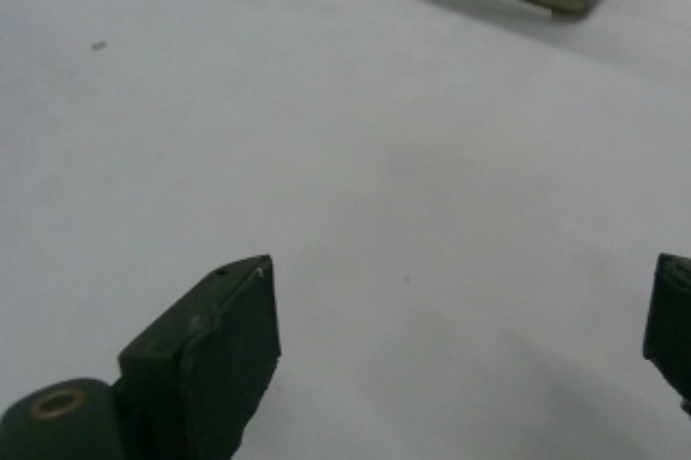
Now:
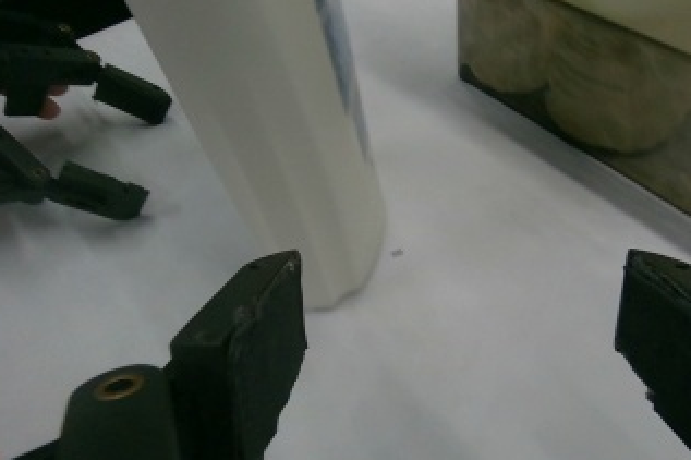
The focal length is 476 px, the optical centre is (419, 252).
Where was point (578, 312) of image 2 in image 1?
[302, 61]
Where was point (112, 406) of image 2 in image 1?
on the gripper
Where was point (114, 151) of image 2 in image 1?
out of view
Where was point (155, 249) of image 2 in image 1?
out of view
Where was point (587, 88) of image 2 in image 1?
out of view
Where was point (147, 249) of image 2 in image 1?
out of view
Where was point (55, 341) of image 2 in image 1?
out of view
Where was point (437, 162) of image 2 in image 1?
out of view
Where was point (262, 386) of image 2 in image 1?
on the gripper
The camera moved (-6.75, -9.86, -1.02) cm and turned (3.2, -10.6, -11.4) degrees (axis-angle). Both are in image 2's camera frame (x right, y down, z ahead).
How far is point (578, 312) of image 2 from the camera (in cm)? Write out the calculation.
Match in image 1: (302, 61)
Lens distortion: small
Without the rotation = (302, 61) rotated by (-3.2, 10.6, 11.4) degrees = (429, 85)
Shift in y = 85 − 312 = -227 px
Pixels from centre = 85 − 252 = -167 px
Depth = (focal length × move down − pixels from centre × move ahead) ÷ shift = (476 × (-9.86) − (-167) × (-1.02)) ÷ (-227) = (-4693.36 − 170.34) ÷ (-227) = -4863.7 ÷ (-227) = 21.4 cm
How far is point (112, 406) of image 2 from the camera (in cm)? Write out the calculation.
Match in image 1: it moves with the camera, so can't triangulate
Depth by eye ≈ 6.0 cm
